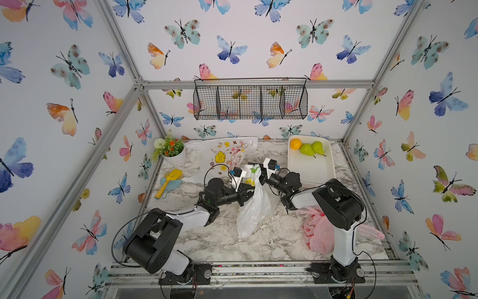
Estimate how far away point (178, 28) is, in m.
0.79
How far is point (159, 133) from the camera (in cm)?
117.5
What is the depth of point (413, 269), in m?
0.75
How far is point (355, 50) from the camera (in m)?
0.85
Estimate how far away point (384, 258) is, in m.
0.80
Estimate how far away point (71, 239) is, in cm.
63.6
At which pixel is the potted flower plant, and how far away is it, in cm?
(172, 151), 101.1 cm
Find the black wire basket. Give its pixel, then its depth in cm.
(218, 99), 99.3 cm
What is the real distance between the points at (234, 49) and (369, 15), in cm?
55.9
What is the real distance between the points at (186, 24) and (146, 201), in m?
0.87
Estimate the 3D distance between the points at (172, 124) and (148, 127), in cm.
14.4
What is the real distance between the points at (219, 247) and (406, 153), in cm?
89.0
